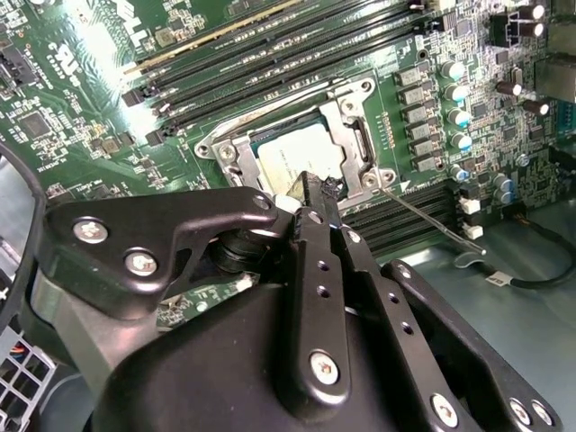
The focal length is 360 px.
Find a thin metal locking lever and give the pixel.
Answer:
[428, 220]

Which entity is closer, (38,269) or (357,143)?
(38,269)

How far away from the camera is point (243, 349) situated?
2.71 inches

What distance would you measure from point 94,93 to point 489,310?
239mm

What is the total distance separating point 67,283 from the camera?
68mm

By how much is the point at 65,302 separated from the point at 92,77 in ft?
0.479

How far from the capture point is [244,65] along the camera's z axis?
0.176 metres

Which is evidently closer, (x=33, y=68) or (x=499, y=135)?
(x=33, y=68)

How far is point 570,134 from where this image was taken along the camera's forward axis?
8.17 inches

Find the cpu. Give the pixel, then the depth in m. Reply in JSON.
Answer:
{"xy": [290, 154], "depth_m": 0.194}

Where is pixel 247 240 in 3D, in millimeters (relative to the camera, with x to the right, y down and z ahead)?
(-12, 8, 109)

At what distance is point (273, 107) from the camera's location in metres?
0.187

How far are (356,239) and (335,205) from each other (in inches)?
0.90

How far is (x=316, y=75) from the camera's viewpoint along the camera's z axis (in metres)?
0.182

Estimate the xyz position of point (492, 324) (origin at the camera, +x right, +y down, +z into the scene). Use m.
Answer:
(0.110, 0.059, 0.188)

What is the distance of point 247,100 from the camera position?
0.606ft

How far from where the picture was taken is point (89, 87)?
177mm

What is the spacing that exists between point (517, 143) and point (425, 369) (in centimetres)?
19.3

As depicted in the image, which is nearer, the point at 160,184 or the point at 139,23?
the point at 139,23
